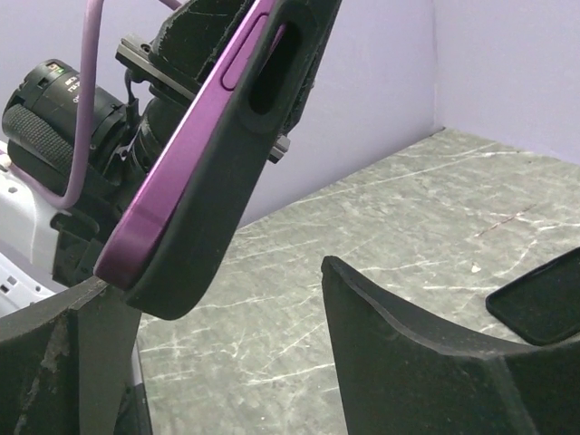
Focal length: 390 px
Question: Check the distance from my fingertips to the thin purple phone case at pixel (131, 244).
Answer: 83 mm.

